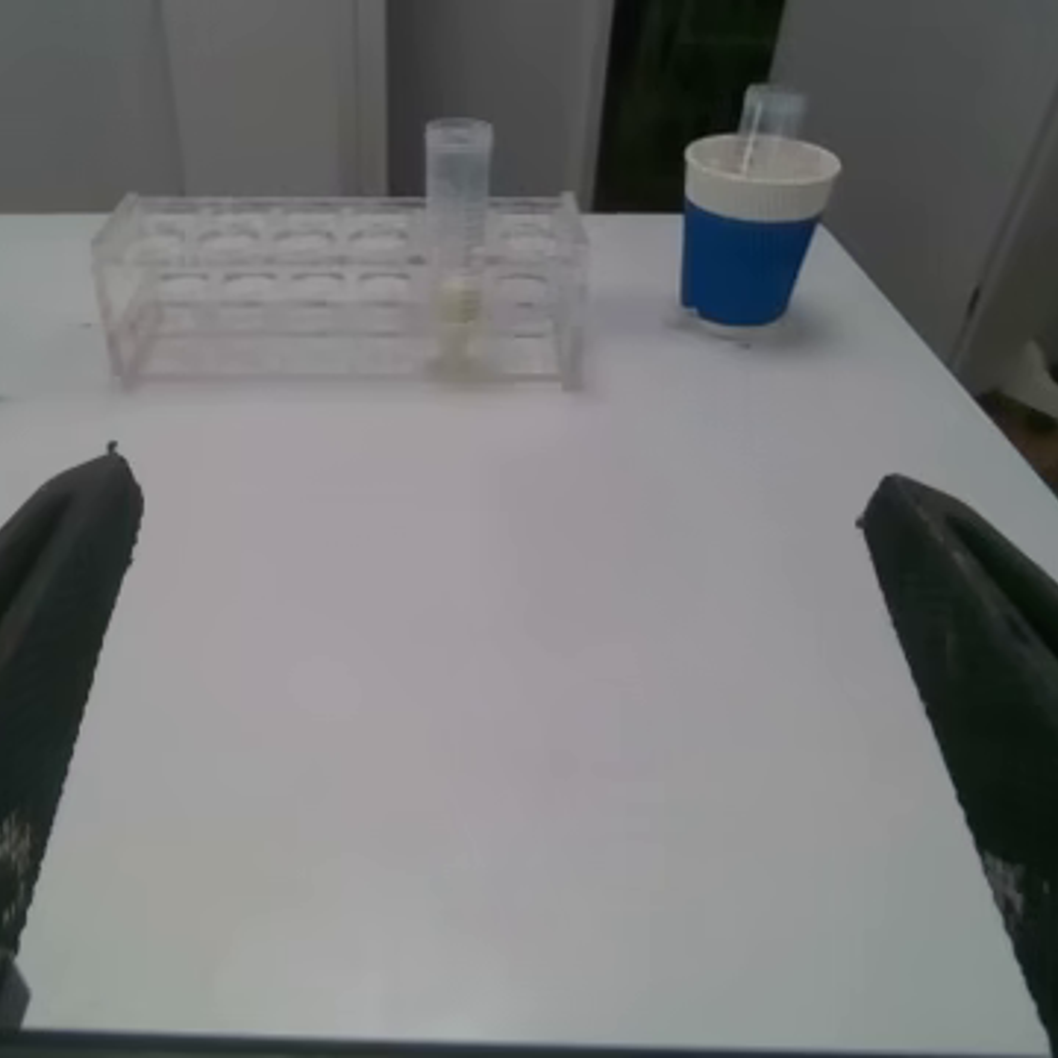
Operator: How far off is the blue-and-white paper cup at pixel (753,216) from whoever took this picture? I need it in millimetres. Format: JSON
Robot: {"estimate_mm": 480}
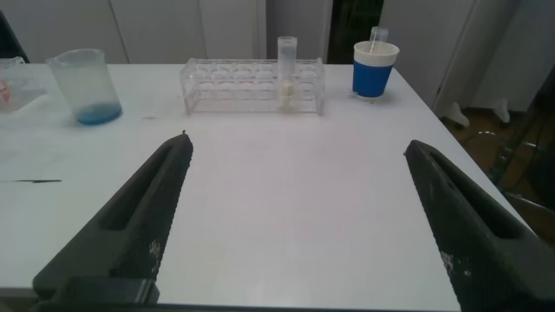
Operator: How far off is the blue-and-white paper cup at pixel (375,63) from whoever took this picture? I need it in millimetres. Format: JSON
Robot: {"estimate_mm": 481}
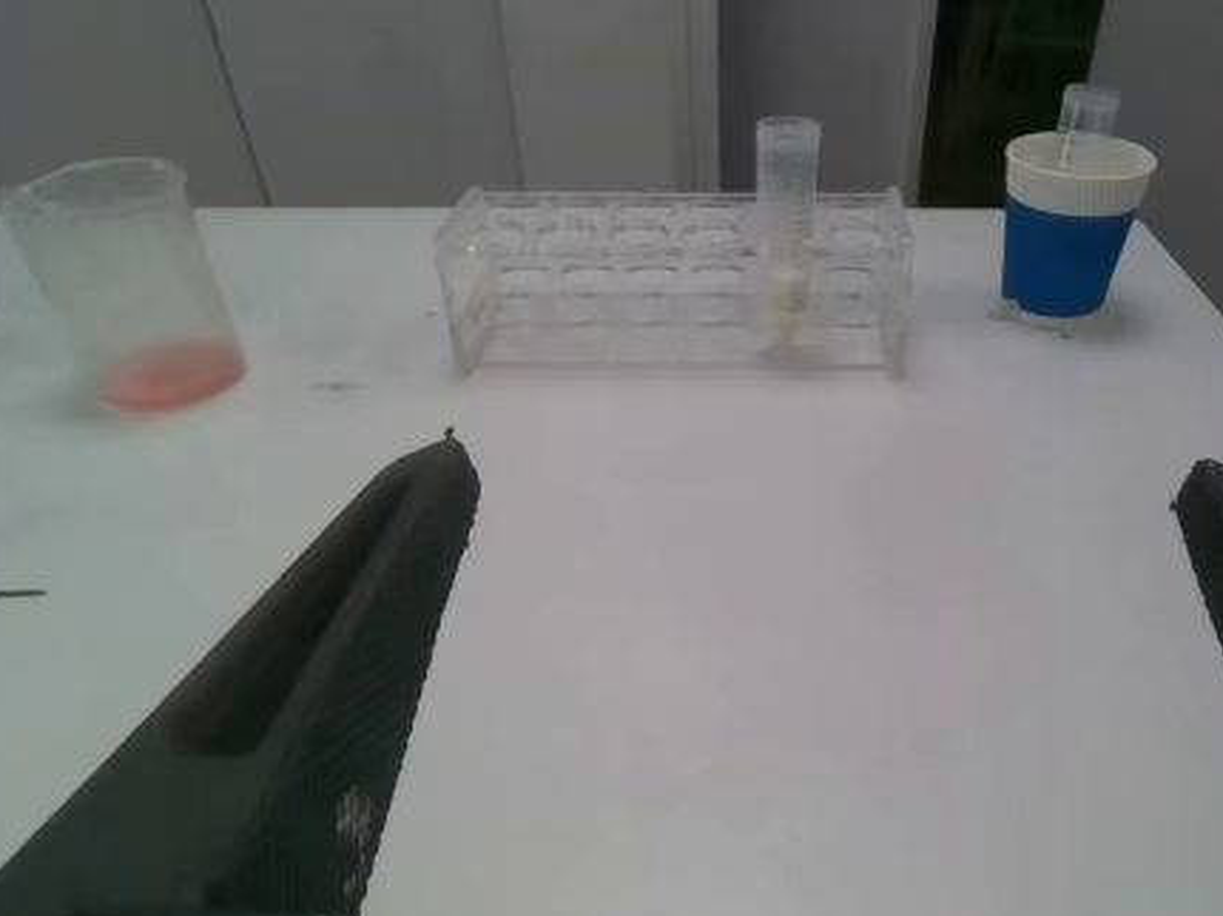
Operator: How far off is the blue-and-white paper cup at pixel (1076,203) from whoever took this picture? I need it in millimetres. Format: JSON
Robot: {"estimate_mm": 479}
